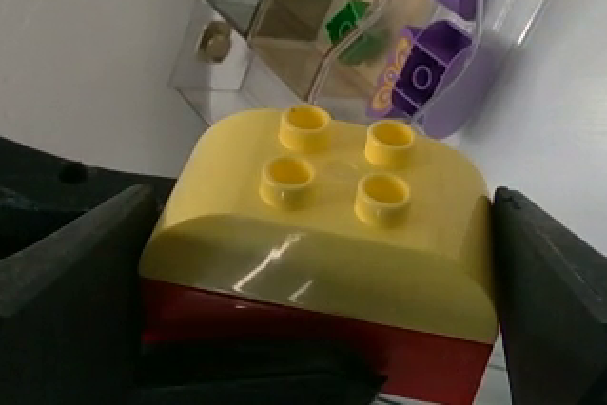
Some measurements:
The actual length of the yellow brick seen at (307, 210) is close to 57 millimetres.
The z-distance from the camera to the yellow brick seen at (307, 210) is 125 millimetres.
